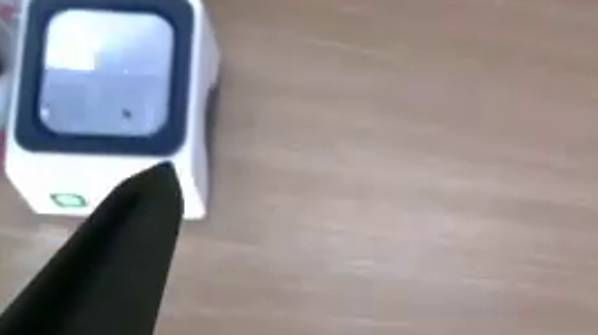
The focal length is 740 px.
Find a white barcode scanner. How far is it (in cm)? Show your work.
Location: (118, 64)
Edge pixels: (15, 94), (212, 110)
Size in pixels = √((212 - 15)² + (110 - 94)²) = 198 px
Actual size ≈ 10.1 cm
Depth = focal length × actual size / size in pixels = 740 × 10.1 / 198 = 37.7 cm
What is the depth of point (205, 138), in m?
0.440
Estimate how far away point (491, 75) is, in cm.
47.9
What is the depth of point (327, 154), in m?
0.445
